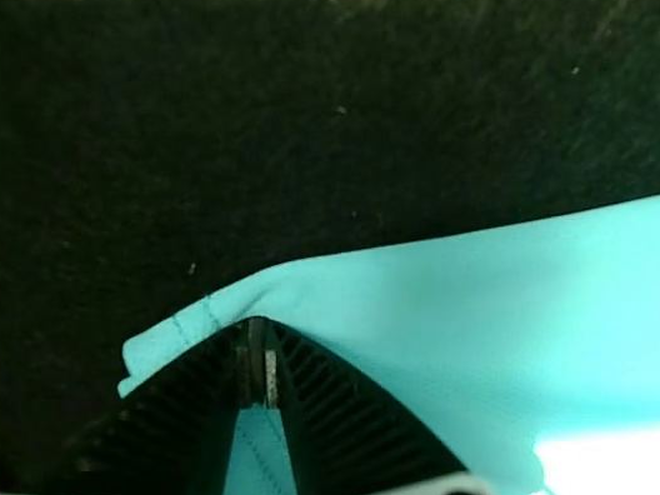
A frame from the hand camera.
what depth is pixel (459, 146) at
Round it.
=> 11 centimetres
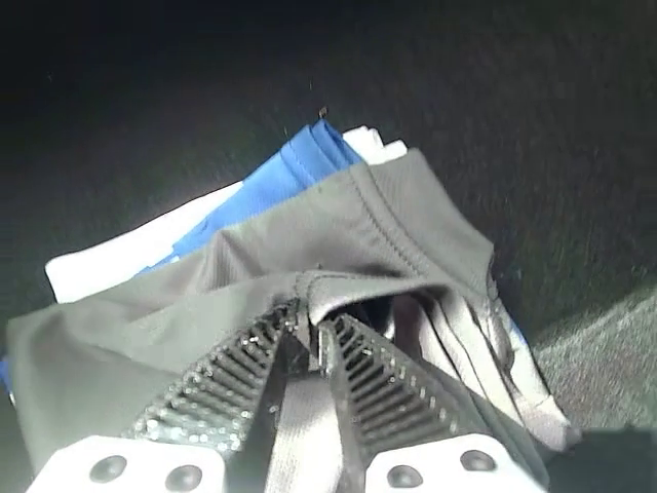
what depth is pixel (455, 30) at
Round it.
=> 23 centimetres
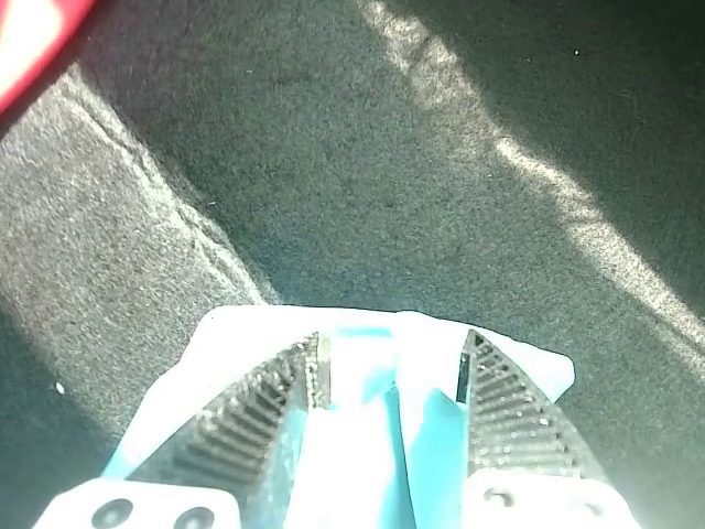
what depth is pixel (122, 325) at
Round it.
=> 20 centimetres
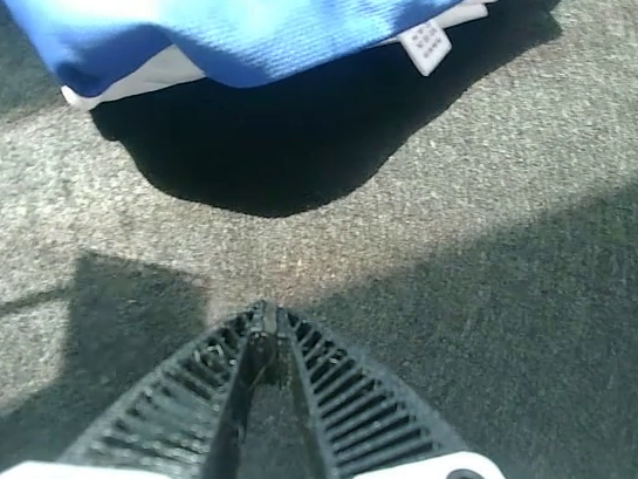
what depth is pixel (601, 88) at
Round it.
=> 21 centimetres
